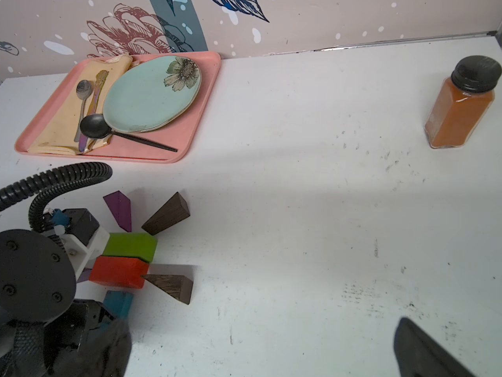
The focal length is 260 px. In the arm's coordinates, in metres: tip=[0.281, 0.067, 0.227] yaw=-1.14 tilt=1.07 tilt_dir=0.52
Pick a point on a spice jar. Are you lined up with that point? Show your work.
Spice jar: at (466, 94)
Where the gripper would land, going straight down: (297, 360)
Gap right in the image ≈ 0.206 m
Gap up in the image ≈ 0.228 m
Image right, in the arm's axes = (cos(yaw), sin(yaw)) = (cos(-1.14), sin(-1.14)) = (0.418, -0.909)
Image up, in the arm's axes = (-sin(yaw), cos(yaw)) = (0.909, 0.418)
Move = gap right × image right + gap up × image up = 0.206 × (0.418, -0.909) + 0.228 × (0.909, 0.418) = (0.293, -0.092) m
Target = tip + move = (0.281, 0.067) + (0.293, -0.092) = (0.574, -0.025) m
Distance to move = √(0.293² + (-0.092)²) = 0.307 m
Lined up (within 0.02 m)? 0.307 ≥ 0.02, so no
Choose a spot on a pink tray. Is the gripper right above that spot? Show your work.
Pink tray: at (174, 135)
Where the gripper would land, going straight down: (297, 360)
Gap right in the image ≈ -0.194 m
Gap up in the image ≈ 0.310 m
Image right, in the arm's axes = (cos(yaw), sin(yaw)) = (cos(-1.14), sin(-1.14)) = (0.418, -0.909)
Image up, in the arm's axes = (-sin(yaw), cos(yaw)) = (0.909, 0.418)
Move = gap right × image right + gap up × image up = -0.194 × (0.418, -0.909) + 0.310 × (0.909, 0.418) = (0.201, 0.306) m
Target = tip + move = (0.281, 0.067) + (0.201, 0.306) = (0.482, 0.373) m
Distance to move = √(0.201² + 0.306²) = 0.366 m
Lined up (within 0.02 m)? 0.366 ≥ 0.02, so no
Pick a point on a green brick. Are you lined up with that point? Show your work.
Green brick: at (127, 244)
Where the gripper would land, going straight down: (297, 360)
Gap right in the image ≈ -0.211 m
Gap up in the image ≈ 0.117 m
Image right, in the arm's axes = (cos(yaw), sin(yaw)) = (cos(-1.14), sin(-1.14)) = (0.418, -0.909)
Image up, in the arm's axes = (-sin(yaw), cos(yaw)) = (0.909, 0.418)
Move = gap right × image right + gap up × image up = -0.211 × (0.418, -0.909) + 0.117 × (0.909, 0.418) = (0.018, 0.241) m
Target = tip + move = (0.281, 0.067) + (0.018, 0.241) = (0.299, 0.308) m
Distance to move = √(0.018² + 0.241²) = 0.242 m
Lined up (within 0.02 m)? 0.242 ≥ 0.02, so no
